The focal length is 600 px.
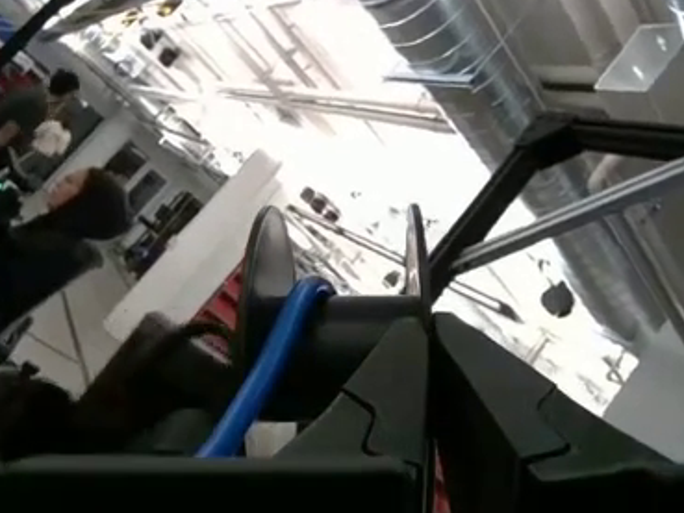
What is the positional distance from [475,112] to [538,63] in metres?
0.415

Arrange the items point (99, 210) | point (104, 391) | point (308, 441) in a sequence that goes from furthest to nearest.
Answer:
point (99, 210) → point (104, 391) → point (308, 441)

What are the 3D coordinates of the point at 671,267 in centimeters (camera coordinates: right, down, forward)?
(176.1, 5.9, 312.7)

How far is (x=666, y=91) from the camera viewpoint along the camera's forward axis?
1.844 m

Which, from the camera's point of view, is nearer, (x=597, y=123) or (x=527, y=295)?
(x=597, y=123)

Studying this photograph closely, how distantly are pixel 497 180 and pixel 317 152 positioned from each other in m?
4.915

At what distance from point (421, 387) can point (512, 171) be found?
28.01 inches

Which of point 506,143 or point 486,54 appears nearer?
point 486,54

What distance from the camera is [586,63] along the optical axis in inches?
111.23

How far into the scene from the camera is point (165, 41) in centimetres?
568.5

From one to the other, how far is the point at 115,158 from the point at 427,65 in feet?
12.053

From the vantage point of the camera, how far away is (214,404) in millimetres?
277

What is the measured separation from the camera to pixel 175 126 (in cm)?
581.3

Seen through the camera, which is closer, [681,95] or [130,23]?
[681,95]

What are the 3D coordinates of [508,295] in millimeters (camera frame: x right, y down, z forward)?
(1360, 315, 4860)

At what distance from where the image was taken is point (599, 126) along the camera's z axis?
2.268 feet

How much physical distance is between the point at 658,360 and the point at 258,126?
13.384 feet

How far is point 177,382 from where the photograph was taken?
27.3cm

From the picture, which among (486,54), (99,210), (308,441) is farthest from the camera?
(486,54)

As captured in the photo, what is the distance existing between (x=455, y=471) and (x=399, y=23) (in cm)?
291.4

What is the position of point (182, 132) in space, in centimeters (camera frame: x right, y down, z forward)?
(-154.2, -120.8, 583.5)

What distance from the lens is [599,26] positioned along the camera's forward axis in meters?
2.442

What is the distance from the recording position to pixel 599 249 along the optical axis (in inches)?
141.58
